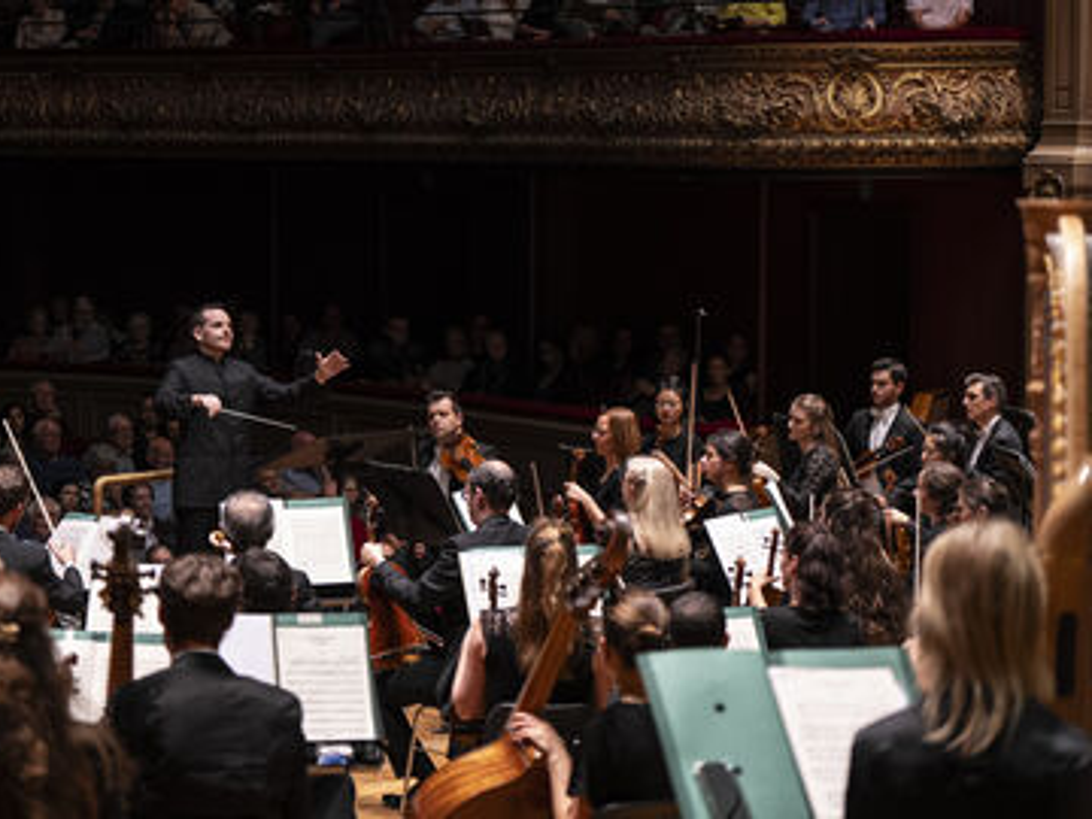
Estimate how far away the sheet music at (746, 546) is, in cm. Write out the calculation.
Edges: (707, 534), (782, 534)
Physical size ~ 26.7 cm
Size in the image = 782 - 707 = 75 px
Focal length ~ 2270 px
Depth = focal length * physical size / size in the image = 2270 * 26.7 / 75 = 808.1 cm
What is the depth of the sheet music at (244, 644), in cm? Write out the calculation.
Edges: (263, 613), (263, 682)
Physical size ~ 18.7 cm
Size in the image = 682 - 613 = 69 px
Depth = focal length * physical size / size in the image = 2270 * 18.7 / 69 = 615.2 cm
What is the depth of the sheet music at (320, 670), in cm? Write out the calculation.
Edges: (325, 613), (325, 745)
Physical size ~ 36.2 cm
Size in the image = 745 - 613 = 132 px
Depth = focal length * physical size / size in the image = 2270 * 36.2 / 132 = 622.5 cm
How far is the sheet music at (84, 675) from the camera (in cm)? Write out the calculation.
Edges: (80, 630), (80, 720)
Physical size ~ 24.1 cm
Size in the image = 720 - 630 = 90 px
Depth = focal length * physical size / size in the image = 2270 * 24.1 / 90 = 607.9 cm
